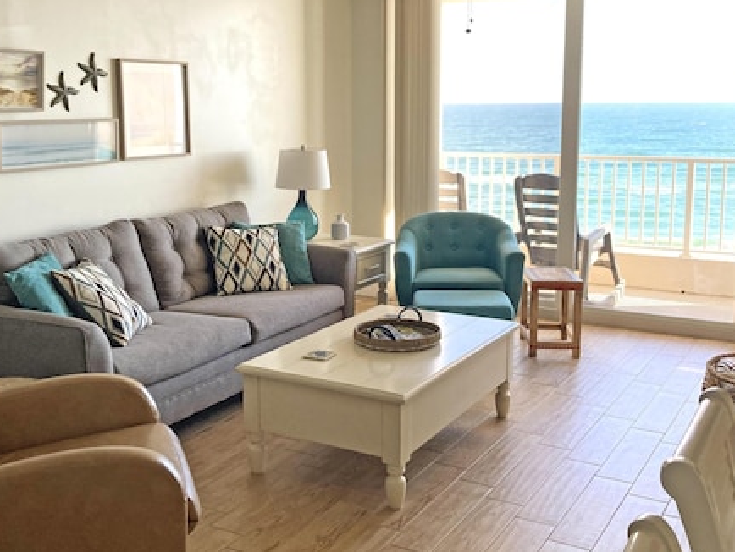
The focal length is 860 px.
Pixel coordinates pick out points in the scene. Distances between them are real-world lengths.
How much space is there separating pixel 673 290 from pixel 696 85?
3.43m

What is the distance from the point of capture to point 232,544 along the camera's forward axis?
286 cm

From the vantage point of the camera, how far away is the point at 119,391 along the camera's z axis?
2.69m

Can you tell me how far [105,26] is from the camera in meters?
4.24

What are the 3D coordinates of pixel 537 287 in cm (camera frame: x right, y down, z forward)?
(96, 6, 489)

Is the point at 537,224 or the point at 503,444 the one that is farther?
the point at 537,224

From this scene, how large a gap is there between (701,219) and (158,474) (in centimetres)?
537

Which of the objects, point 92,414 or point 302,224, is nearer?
point 92,414

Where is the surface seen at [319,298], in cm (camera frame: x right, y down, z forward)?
(-26, 12, 458)

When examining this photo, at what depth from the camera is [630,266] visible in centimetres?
663

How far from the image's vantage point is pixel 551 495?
10.6ft

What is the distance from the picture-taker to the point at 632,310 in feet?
18.5

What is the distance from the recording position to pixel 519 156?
264 inches

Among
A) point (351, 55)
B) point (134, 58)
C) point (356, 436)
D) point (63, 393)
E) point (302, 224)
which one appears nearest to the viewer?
point (63, 393)

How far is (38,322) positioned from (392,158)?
11.4ft

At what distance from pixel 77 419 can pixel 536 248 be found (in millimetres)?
3902

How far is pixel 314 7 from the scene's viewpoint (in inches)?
228

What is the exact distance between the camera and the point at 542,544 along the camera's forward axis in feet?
9.41

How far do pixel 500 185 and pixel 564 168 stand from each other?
1.33 meters

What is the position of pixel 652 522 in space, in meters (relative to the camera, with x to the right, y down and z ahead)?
(0.37, 0.32, 1.13)

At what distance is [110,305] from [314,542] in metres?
1.37

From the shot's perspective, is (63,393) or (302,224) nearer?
(63,393)

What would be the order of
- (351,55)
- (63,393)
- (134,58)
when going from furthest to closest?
(351,55) > (134,58) > (63,393)
